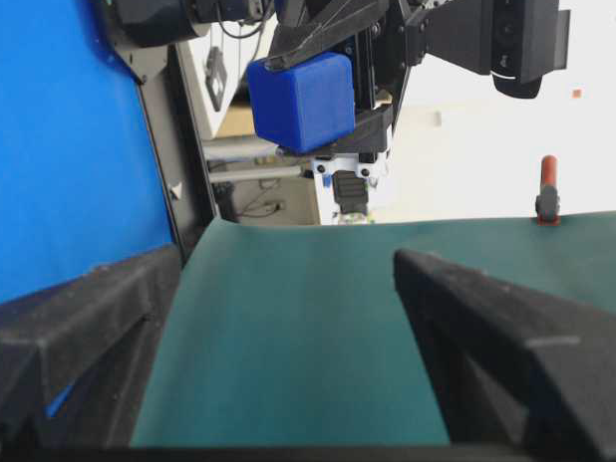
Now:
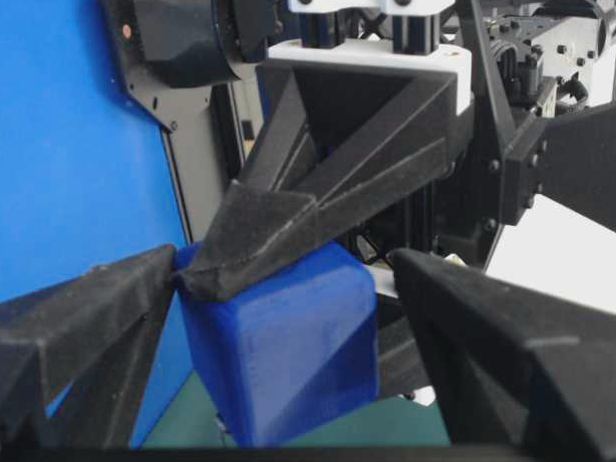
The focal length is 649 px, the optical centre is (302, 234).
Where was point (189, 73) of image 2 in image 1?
[158, 33]
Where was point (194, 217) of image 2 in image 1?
[162, 158]
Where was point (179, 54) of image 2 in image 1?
[150, 17]
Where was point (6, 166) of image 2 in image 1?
[38, 99]
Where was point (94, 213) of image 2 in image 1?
[95, 144]
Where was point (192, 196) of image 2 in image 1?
[160, 141]
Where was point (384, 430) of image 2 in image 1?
[333, 310]
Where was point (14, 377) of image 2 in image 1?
on the gripper
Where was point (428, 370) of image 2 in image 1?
on the gripper
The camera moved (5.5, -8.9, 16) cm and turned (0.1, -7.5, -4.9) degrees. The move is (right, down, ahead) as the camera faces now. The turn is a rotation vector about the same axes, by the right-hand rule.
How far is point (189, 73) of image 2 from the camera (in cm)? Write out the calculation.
Same point in image 1: (158, 33)
Lens distortion: small
Without the rotation = (158, 33) rotated by (-0.1, 7.5, 4.9) degrees = (262, 30)
Shift in x = 262 - 189 = 73 px
Pixels from centre = 262 - 302 = -40 px
Depth = (focal length * move right - pixels from centre * move ahead) / shift = (649 * 5.5 - (-40) * 16) / 73 = (3569.5 - (-640)) / 73 = 4209.5 / 73 = 57.7 cm
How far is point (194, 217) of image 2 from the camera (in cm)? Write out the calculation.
Same point in image 1: (162, 158)
Lens distortion: small
Without the rotation = (162, 158) rotated by (-0.1, 7.5, 4.9) degrees = (256, 153)
Shift in y = 153 - 217 = -64 px
Pixels from centre = 153 - 234 = -81 px
Depth = (focal length * move down - pixels from centre * move ahead) / shift = (649 * (-8.9) - (-81) * 16) / (-64) = (-5776.1 - (-1296)) / (-64) = -4480.1 / (-64) = 70.0 cm
